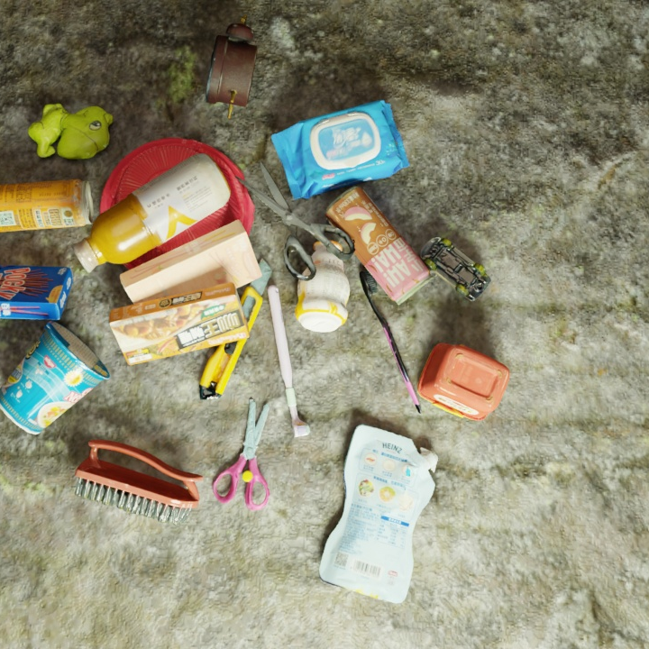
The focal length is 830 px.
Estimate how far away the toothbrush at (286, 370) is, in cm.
101.2
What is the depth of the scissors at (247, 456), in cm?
100.1
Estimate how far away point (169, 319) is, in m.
0.970
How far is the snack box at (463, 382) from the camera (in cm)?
97.5
